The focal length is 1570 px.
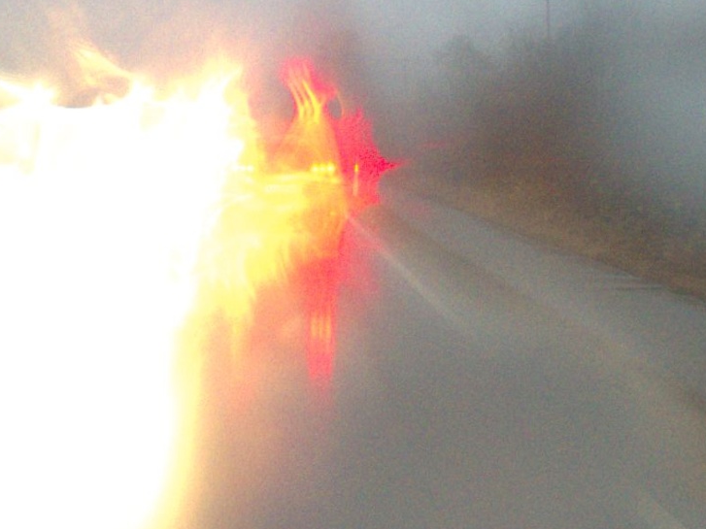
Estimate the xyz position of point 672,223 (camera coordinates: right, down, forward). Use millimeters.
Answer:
(5094, -624, 25198)

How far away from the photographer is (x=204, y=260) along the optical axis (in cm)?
2090

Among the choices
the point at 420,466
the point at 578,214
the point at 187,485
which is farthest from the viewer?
the point at 578,214

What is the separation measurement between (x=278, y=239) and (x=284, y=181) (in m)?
0.74

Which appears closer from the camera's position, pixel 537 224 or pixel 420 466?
pixel 420 466

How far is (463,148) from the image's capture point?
182ft

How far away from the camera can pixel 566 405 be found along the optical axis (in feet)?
30.9

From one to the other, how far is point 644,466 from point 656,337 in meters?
5.69

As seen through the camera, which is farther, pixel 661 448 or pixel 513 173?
pixel 513 173

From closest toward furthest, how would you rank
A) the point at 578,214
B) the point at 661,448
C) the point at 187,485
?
the point at 187,485
the point at 661,448
the point at 578,214

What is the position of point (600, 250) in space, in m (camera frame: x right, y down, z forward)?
(3.86, -0.21, 24.60)

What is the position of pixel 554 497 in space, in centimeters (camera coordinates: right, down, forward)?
(88, 97, 700)

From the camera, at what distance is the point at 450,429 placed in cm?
865

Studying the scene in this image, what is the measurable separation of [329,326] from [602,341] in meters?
7.98

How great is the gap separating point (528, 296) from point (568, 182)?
18.7 metres

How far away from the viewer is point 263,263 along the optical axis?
21.1 meters

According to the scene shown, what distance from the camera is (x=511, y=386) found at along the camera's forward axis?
408 inches

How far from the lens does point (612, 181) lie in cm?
2981

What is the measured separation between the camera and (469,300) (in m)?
15.8

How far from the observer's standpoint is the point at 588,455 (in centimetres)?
811

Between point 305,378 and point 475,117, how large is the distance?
35.8 meters

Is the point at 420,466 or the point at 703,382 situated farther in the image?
the point at 703,382

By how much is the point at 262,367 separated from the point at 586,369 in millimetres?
10057
